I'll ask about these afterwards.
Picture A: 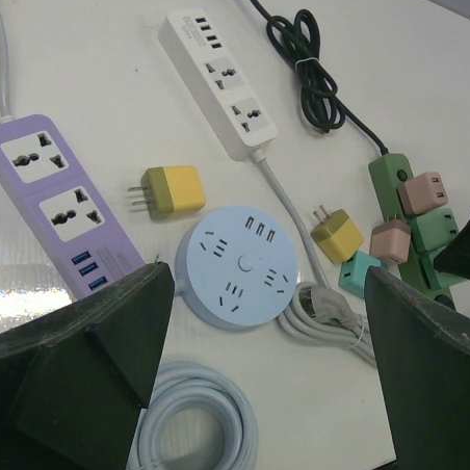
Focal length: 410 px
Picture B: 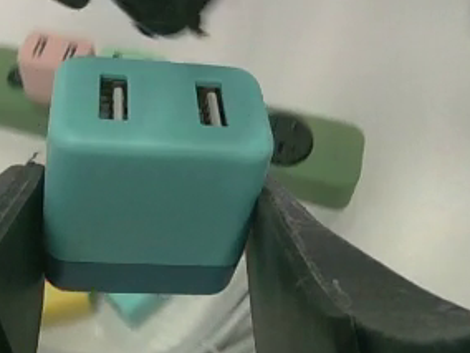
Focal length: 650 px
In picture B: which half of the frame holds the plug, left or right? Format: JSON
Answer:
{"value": "left"}
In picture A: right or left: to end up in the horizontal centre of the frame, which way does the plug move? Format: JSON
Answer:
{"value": "left"}
